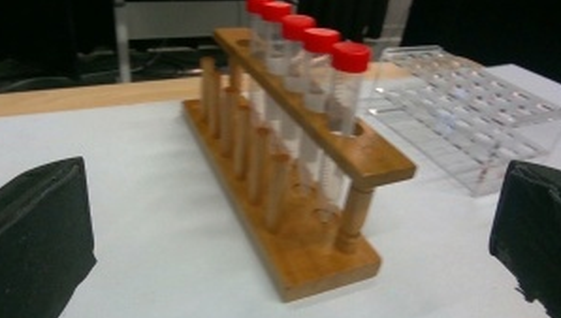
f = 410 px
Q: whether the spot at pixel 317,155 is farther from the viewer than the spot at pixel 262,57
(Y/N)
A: N
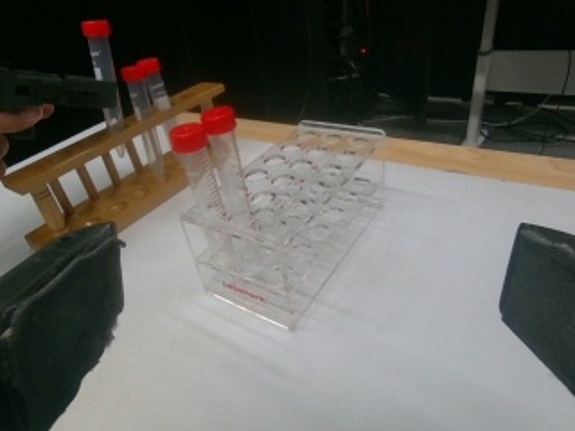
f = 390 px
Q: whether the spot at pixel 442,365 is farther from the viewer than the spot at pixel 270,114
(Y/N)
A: N
